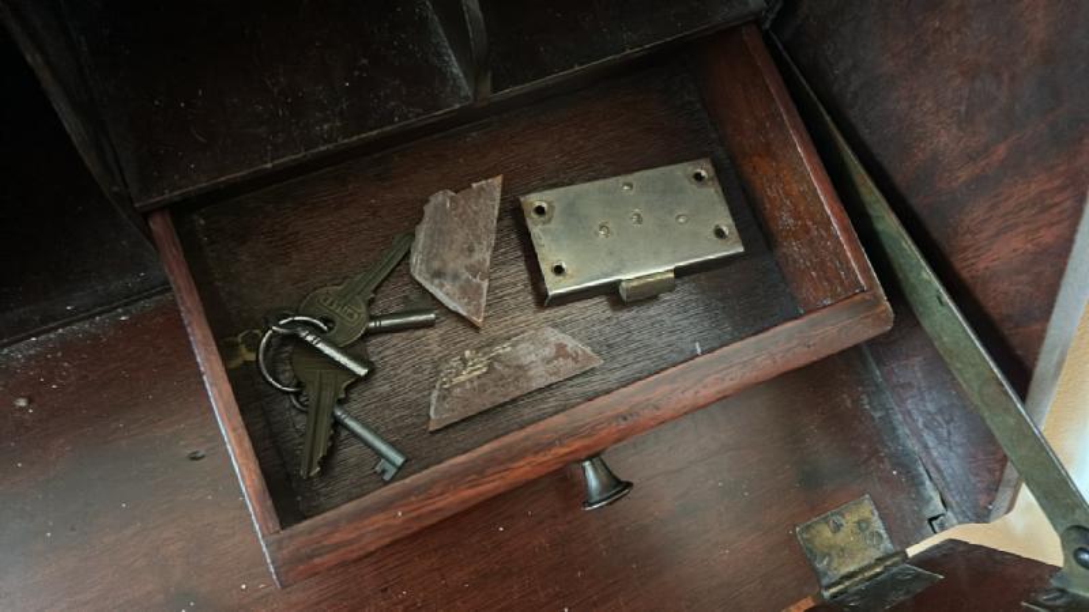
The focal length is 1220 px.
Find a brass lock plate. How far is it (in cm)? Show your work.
Location: (630, 230)
Opposite edges: (535, 246), (728, 211)
Size in the image = √((728 - 535)² + (246 - 211)²) = 196 px
True size ≈ 7.7 cm
Depth = focal length × true size / size in the image = 1220 × 7.7 / 196 = 47.9 cm
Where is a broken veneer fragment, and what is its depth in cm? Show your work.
Location: (505, 373)
Opposite edges: (432, 401), (583, 344)
Size in the image = √((583 - 432)² + (401 - 344)²) = 161 px
True size ≈ 6.1 cm
Depth = focal length × true size / size in the image = 1220 × 6.1 / 161 = 46.2 cm
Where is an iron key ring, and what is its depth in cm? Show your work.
Location: (282, 332)
Opposite edges: (267, 381), (298, 314)
Size in the image = √((298 - 267)² + (381 - 314)²) = 74 px
True size ≈ 2.7 cm
Depth = focal length × true size / size in the image = 1220 × 2.7 / 74 = 44.5 cm
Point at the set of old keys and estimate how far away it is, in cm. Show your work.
Location: (334, 362)
Opposite edges: (309, 476), (396, 237)
Size in the image = √((396 - 309)² + (476 - 237)²) = 254 px
True size ≈ 9.4 cm
Depth = focal length × true size / size in the image = 1220 × 9.4 / 254 = 45.1 cm
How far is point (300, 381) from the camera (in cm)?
44.5
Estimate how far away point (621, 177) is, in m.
0.483
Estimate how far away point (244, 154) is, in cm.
43.0
